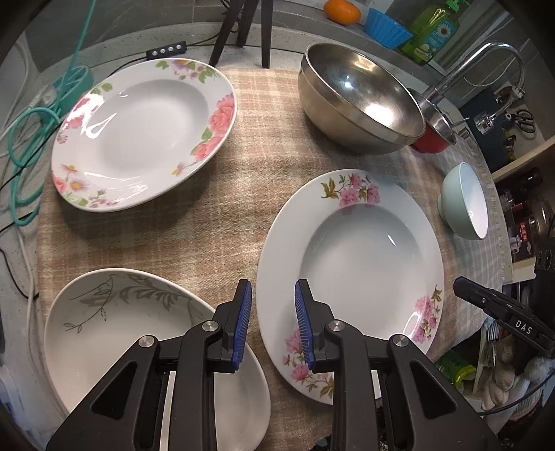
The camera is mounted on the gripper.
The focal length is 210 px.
the steel bowl at [361, 101] distance to camera ... 20.5 centimetres.
estimated depth of the spot at [437, 202] ... 24.0 centimetres.
the spot at [282, 258] observed depth ... 13.8 centimetres.
depth reading for the pink-flowered plate at [350, 278] ... 16.8 centimetres.
less depth (the spot at [207, 271] vs the spot at [377, 233]) ... The spot at [207, 271].
the spot at [360, 298] depth (from camera) ... 16.5 centimetres.
the spot at [394, 304] observed depth ... 17.1 centimetres.
Distance (the pink-flowered plate at [350, 278], the steel bowl at [361, 101]) ... 20.2 centimetres.
